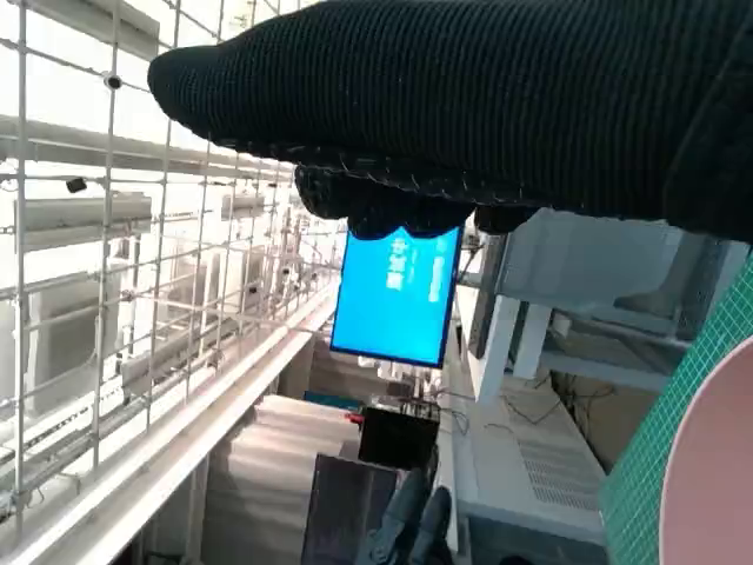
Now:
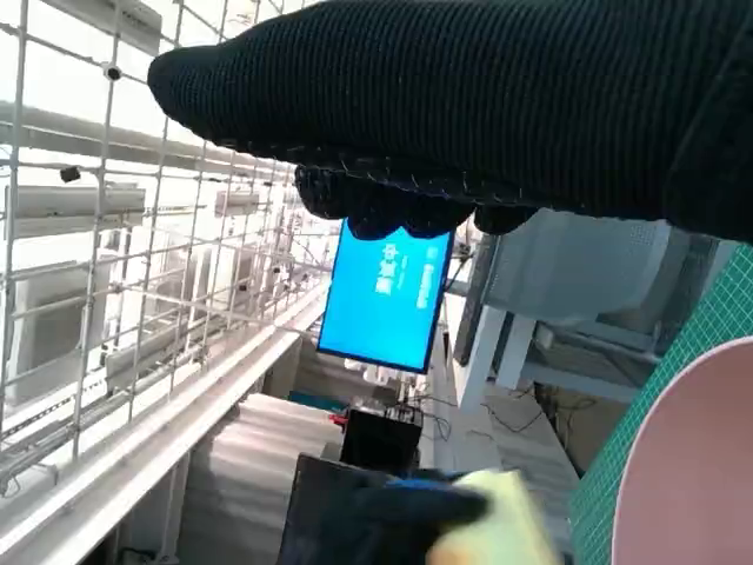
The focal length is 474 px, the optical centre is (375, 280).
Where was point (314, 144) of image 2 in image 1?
on the gripper
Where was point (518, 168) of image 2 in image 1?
on the gripper
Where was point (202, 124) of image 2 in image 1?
on the gripper
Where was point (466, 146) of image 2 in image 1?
on the gripper
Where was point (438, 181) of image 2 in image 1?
on the gripper
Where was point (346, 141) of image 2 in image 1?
on the gripper
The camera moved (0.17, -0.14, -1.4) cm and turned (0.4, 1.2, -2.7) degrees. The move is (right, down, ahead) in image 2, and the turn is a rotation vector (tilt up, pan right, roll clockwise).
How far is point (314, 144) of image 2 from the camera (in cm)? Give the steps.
Match in image 1: it moves with the camera, so can't triangulate
Depth by eye: about 7.2 cm
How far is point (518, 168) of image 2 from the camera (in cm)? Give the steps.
Match in image 1: it moves with the camera, so can't triangulate
Depth by eye: about 6.1 cm
